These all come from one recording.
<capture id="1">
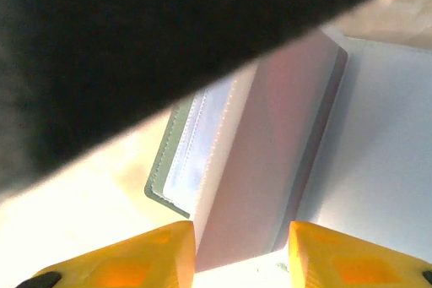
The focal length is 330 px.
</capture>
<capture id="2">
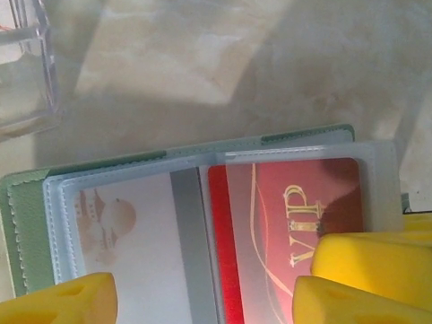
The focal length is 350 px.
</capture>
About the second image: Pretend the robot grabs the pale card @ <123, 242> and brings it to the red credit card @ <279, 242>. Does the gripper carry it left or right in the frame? right
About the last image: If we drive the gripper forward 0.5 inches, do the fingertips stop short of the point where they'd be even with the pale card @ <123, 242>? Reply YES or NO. YES
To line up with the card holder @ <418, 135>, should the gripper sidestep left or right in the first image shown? right
